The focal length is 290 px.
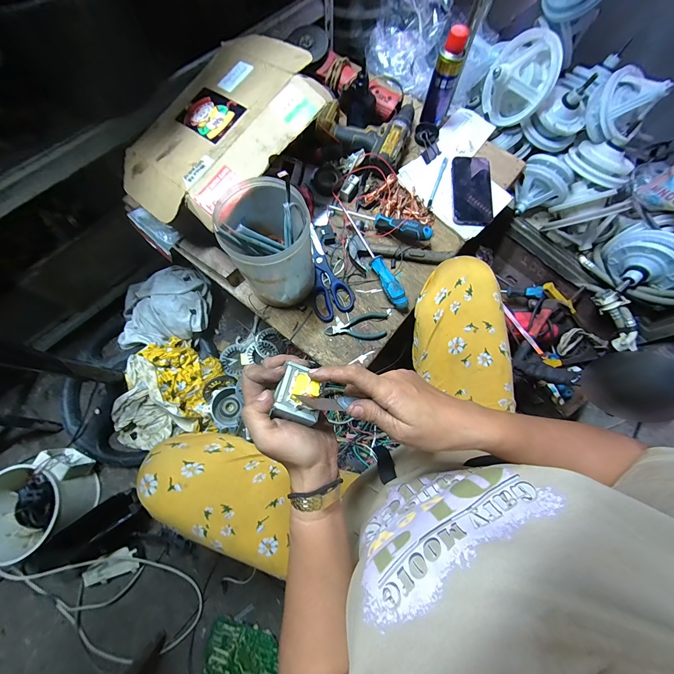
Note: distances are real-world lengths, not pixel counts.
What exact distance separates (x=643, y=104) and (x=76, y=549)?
1.602 m

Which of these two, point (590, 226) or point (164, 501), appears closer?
point (164, 501)

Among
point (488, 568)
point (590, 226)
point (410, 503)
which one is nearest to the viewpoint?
point (488, 568)

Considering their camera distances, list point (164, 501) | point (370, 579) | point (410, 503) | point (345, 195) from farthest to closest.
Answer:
point (345, 195)
point (164, 501)
point (410, 503)
point (370, 579)

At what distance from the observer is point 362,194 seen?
0.613 metres

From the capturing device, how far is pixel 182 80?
0.603 metres

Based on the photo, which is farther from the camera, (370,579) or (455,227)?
(455,227)

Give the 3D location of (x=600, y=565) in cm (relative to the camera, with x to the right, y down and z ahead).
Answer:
(15.9, 13.7, 17.6)

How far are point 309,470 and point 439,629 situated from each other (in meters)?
0.136

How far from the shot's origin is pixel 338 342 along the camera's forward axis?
0.546m

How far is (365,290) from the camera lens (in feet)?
1.880

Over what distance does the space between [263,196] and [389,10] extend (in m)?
0.741

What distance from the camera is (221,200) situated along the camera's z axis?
420 mm

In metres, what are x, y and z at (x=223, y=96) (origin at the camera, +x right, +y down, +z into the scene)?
(-0.193, -0.406, 0.494)

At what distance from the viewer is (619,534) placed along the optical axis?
189mm

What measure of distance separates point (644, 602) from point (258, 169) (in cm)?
58.0

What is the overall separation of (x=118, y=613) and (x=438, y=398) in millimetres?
941

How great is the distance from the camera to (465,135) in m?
0.672

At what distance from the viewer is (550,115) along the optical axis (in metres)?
0.669

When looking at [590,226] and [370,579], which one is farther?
[590,226]

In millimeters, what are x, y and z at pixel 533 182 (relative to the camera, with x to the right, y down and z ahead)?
(498, -390, 739)

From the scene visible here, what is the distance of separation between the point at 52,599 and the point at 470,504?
1.038m

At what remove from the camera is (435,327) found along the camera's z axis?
513mm
